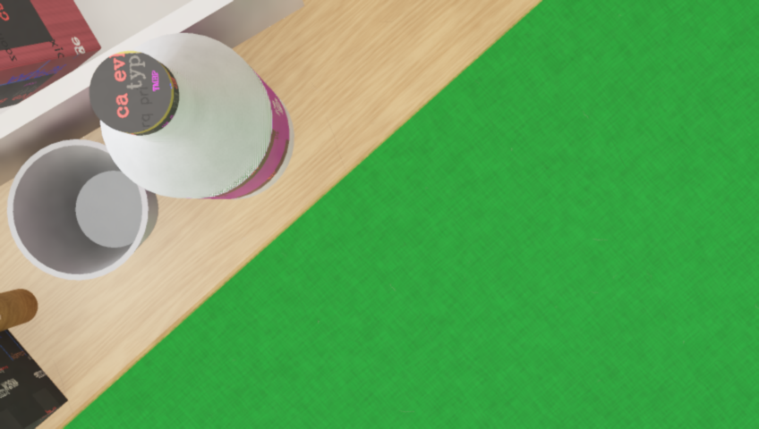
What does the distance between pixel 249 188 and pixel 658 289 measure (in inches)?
44.39

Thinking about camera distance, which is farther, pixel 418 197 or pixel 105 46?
pixel 418 197

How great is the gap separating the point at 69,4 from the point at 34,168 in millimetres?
108

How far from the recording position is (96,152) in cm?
66.0

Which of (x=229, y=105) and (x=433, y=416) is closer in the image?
(x=229, y=105)

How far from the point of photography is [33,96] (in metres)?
0.612

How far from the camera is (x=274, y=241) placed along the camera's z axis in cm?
166.1

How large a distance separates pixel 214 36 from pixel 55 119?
0.099 meters

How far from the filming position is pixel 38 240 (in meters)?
0.662

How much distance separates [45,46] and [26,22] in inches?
0.63

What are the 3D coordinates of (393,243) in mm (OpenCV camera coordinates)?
(19, 41, 1661)

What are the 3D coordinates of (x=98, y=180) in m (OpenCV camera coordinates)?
(-0.173, -0.021, 0.728)

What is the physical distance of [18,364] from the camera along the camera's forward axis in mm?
703

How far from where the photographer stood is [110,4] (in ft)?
2.389

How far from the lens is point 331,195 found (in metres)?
1.660

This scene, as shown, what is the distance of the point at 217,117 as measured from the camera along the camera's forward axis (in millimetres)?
508

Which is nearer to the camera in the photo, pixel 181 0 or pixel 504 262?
pixel 181 0
